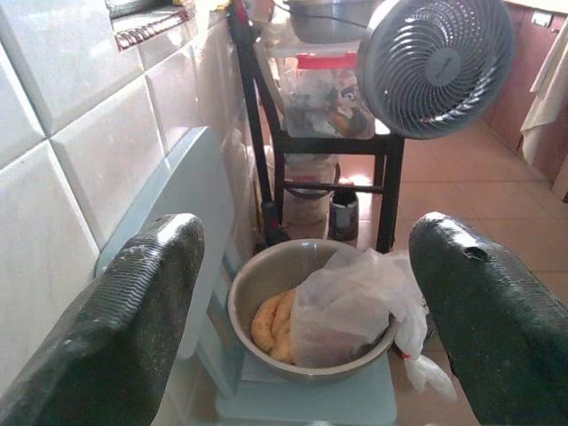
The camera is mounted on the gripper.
Which has the larger depth value, the point at (422, 327) or the point at (57, 123)?
a: the point at (57, 123)
b: the point at (422, 327)
b
What's the straight distance from the point at (500, 394) over to the point at (72, 125)?
a: 77 mm
b: 125 mm
c: 202 mm
d: 328 mm
d
Report the depth value at the point at (84, 228).
a: 579 mm
b: 301 mm
b
Distance of the point at (422, 327) relative to the point at (57, 123)?
a: 568 mm
b: 313 mm
c: 172 mm
d: 1030 mm
a
I need the actual distance from the point at (84, 228) to the point at (90, 187), not the on-screen one.
a: 64 mm
b: 114 mm
c: 203 mm
d: 36 mm
d
Taking the point at (500, 394) as the reference, how far behind it is the point at (72, 125) in depth?
a: 719 mm
b: 333 mm
c: 489 mm
d: 227 mm
d
